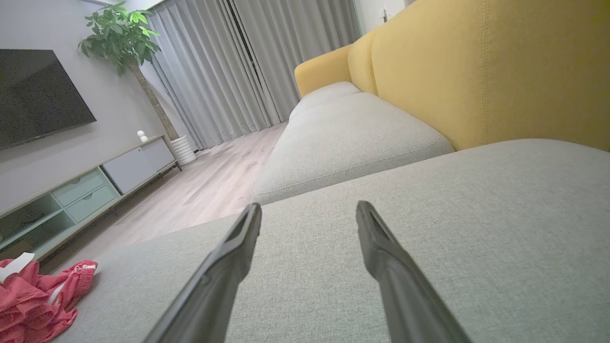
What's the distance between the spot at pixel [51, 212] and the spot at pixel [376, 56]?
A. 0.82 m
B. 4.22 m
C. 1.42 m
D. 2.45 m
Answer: D
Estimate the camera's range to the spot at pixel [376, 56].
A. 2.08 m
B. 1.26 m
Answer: B
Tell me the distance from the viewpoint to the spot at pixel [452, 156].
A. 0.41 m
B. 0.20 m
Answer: A
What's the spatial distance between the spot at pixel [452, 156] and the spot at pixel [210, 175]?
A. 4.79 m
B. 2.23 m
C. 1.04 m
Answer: B
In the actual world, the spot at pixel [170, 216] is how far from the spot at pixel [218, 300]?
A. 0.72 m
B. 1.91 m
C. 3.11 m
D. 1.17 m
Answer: B
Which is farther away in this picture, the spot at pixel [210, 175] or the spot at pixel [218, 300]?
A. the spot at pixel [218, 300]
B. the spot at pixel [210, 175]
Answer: B
